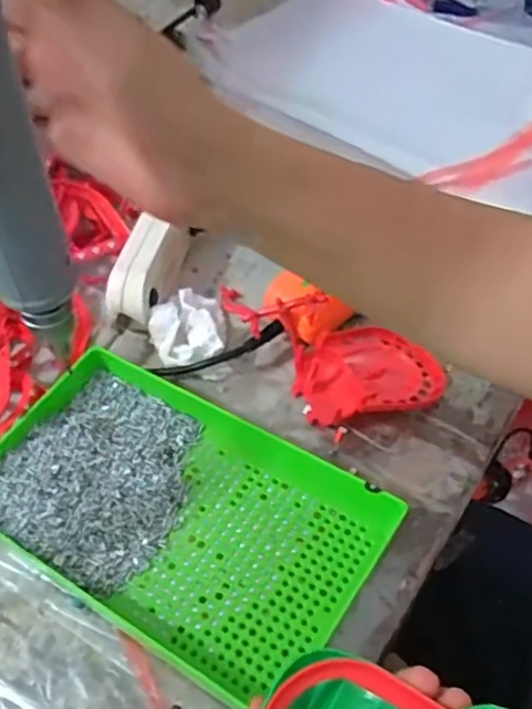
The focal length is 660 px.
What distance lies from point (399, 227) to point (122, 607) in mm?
252

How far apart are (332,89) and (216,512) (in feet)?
1.557

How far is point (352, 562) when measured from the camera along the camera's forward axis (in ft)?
1.247

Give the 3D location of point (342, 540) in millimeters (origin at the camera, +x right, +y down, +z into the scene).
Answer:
(46, 112, 390)

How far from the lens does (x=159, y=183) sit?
0.977 feet

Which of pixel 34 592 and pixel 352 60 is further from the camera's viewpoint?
pixel 352 60

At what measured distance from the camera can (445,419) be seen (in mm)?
456

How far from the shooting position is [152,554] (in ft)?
1.253

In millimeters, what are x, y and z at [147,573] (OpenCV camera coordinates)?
(-70, 130, 376)

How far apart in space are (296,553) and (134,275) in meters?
0.235

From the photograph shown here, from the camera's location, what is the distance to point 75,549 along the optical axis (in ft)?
1.243

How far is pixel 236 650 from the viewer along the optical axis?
346mm

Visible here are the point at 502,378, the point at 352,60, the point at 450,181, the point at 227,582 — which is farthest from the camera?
the point at 352,60

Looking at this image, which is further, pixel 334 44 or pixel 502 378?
pixel 334 44

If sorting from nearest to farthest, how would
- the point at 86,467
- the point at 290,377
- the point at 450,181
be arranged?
1. the point at 86,467
2. the point at 290,377
3. the point at 450,181

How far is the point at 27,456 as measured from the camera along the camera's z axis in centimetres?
41.5

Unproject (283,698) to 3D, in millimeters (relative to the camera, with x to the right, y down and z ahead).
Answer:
(8, 149, 271)

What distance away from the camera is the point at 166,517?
1.303ft

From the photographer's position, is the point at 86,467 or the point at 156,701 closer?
the point at 156,701

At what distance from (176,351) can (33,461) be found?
5.22 inches

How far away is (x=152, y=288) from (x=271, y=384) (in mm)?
118

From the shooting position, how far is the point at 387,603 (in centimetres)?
38.0

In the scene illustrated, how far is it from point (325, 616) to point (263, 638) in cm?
3.7
